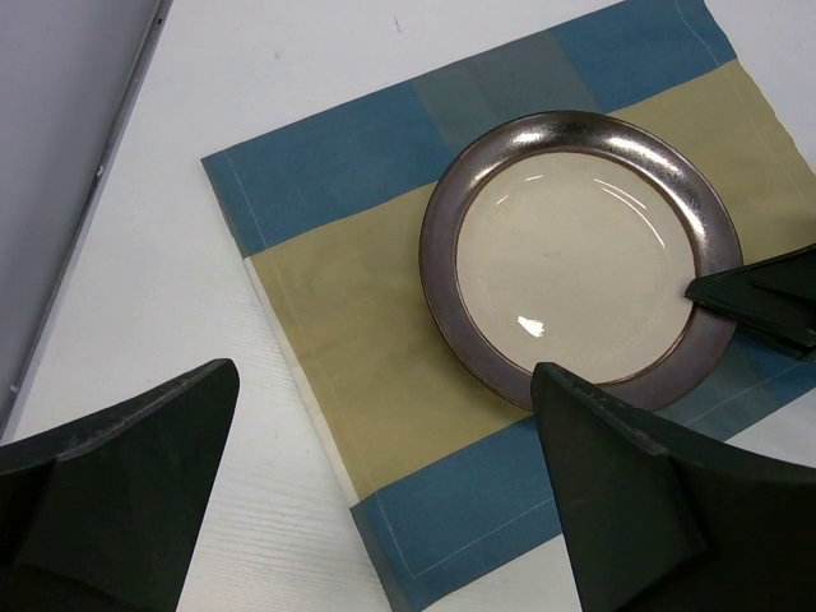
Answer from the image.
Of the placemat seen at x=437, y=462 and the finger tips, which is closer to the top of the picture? The finger tips.
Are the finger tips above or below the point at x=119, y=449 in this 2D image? Above.
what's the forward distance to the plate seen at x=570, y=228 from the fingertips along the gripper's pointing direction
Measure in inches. About 8.5 inches.
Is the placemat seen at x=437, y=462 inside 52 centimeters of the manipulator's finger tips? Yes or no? Yes.
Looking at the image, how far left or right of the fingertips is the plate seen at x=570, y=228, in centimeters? Right by 13.5 centimeters.
